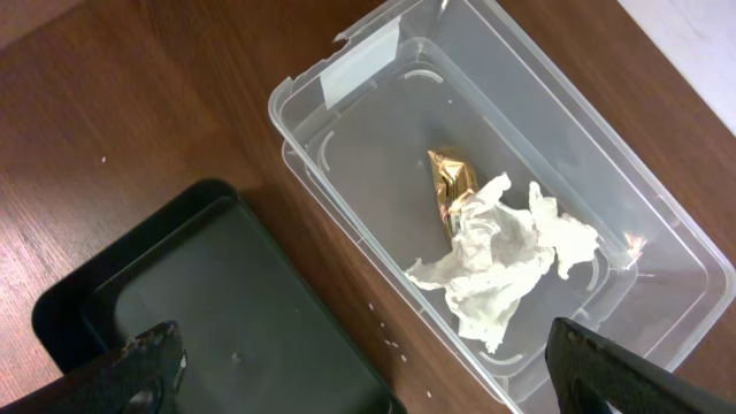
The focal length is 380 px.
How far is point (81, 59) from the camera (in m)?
0.36
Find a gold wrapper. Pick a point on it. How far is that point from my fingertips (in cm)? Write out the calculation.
Where the fingertips would meet: at (365, 340), depth ≈ 9.5 cm
Gold wrapper: at (453, 171), depth ≈ 33.3 cm
Ahead = object depth - fingertip depth = 33.3 - 9.5 = 23.8 cm
Right of the fingertips ≈ 7.6 cm
Down from the fingertips ≈ -6.6 cm
Total distance = sqrt(ahead^2 + right^2 + down^2) = sqrt(23.8^2 + 7.6^2 + (-6.6)^2) = 25.8 cm
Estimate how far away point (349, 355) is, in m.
0.33
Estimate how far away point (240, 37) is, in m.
0.37
